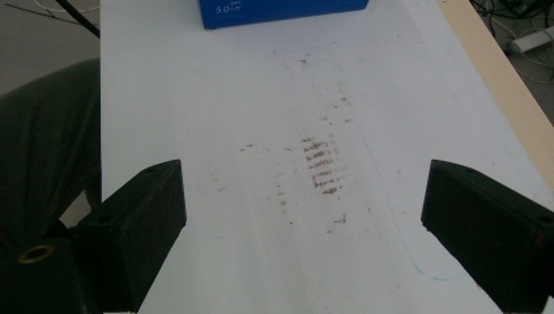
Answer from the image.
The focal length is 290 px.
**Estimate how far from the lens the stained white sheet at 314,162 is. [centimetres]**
32.8 centimetres

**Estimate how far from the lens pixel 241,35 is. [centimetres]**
39.2 centimetres

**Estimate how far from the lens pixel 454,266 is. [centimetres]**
29.7 centimetres

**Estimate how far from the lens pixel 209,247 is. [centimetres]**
28.4 centimetres

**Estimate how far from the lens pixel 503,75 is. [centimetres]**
42.4 centimetres

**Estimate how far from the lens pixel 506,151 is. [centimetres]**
35.8 centimetres

